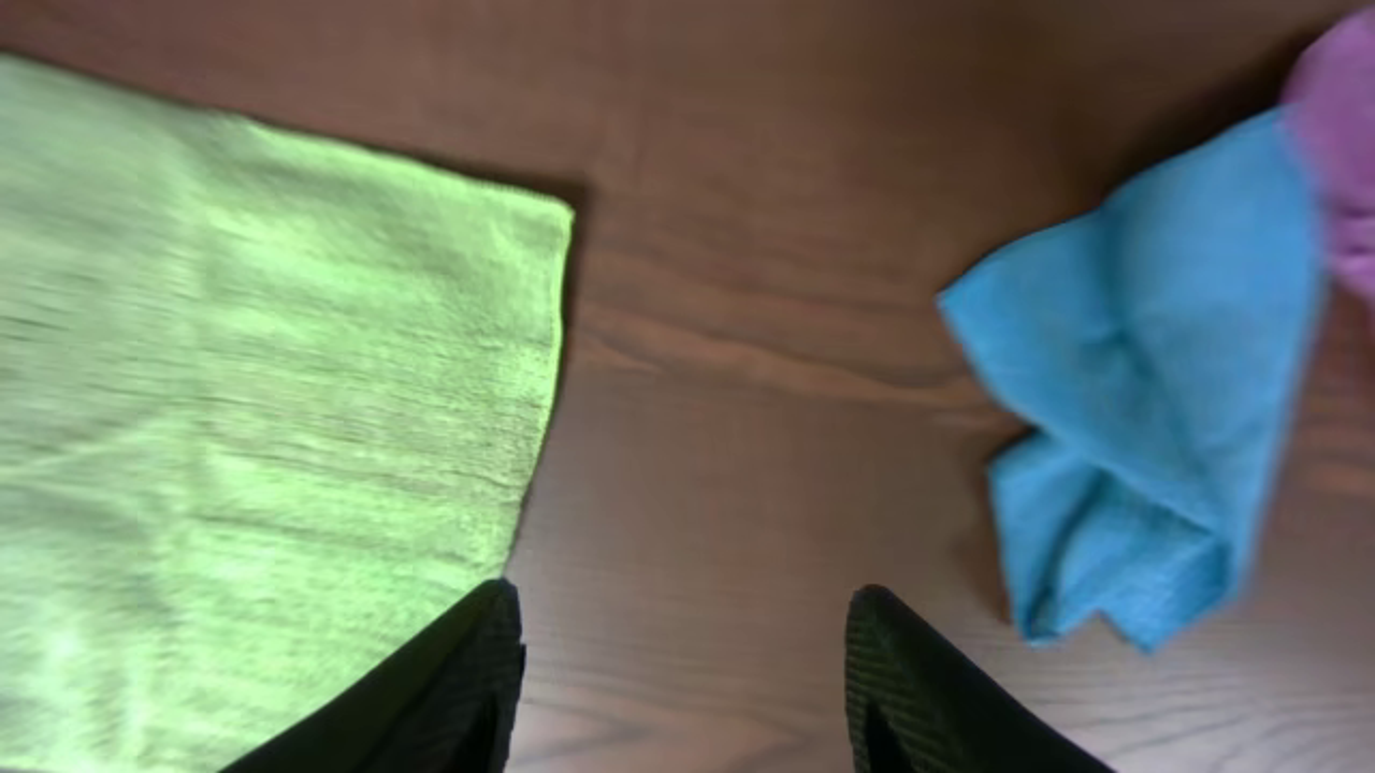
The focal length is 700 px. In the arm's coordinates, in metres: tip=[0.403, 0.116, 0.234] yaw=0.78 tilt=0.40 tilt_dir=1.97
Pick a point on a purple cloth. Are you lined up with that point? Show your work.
Purple cloth: at (1328, 117)
Spot straight below the gripper: (603, 425)
Gap right in the picture ≈ 0.336 m
Gap up in the picture ≈ 0.147 m
Picture right, in the arm's axes = (cos(yaw), sin(yaw)) = (cos(0.78), sin(0.78)) = (0.711, 0.703)
Picture up, in the arm's axes = (-sin(yaw), cos(yaw)) = (-0.703, 0.711)
Move = gap right * picture right + gap up * picture up = 0.336 * (0.711, 0.703) + 0.147 * (-0.703, 0.711) = (0.136, 0.341) m
New position = tip + move = (0.403, 0.116) + (0.136, 0.341) = (0.539, 0.457) m
Distance to move = sqrt(0.136^2 + 0.341^2) = 0.367 m
Lined up (within 0.02 m)? 0.367 >= 0.02, so no
